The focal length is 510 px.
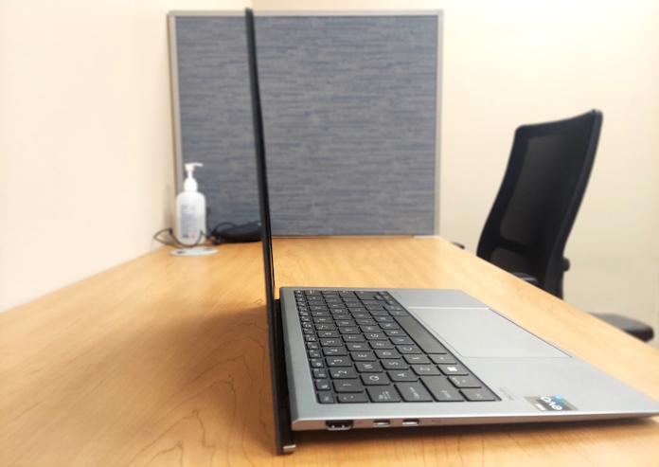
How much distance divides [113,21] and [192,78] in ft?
1.56

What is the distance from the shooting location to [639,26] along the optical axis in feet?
7.68

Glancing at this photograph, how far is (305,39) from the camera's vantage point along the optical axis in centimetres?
143

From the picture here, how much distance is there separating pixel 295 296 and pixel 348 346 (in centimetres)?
19

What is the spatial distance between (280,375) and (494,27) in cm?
236

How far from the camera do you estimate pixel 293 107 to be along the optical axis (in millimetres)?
1434

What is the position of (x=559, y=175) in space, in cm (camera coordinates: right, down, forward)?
(57, -14, 128)

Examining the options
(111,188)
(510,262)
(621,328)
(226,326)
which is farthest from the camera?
(510,262)

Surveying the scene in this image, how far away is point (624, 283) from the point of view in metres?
2.49

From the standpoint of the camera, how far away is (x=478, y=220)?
8.05 ft

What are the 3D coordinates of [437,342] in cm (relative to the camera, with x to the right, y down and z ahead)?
(10, 10, 46)

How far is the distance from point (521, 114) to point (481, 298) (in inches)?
76.1

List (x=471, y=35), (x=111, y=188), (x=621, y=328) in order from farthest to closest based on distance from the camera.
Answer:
(x=471, y=35) → (x=621, y=328) → (x=111, y=188)

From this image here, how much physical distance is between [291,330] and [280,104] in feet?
3.52

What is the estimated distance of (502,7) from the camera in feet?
7.71

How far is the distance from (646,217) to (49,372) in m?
2.64

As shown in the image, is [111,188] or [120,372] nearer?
[120,372]

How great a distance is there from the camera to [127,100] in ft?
3.46

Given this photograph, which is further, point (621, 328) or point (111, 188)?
point (621, 328)

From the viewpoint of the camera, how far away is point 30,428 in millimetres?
349

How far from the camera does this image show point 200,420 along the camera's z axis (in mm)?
363

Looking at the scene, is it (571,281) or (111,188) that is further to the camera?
(571,281)

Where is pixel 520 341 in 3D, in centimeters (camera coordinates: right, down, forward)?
(18, 10, 48)
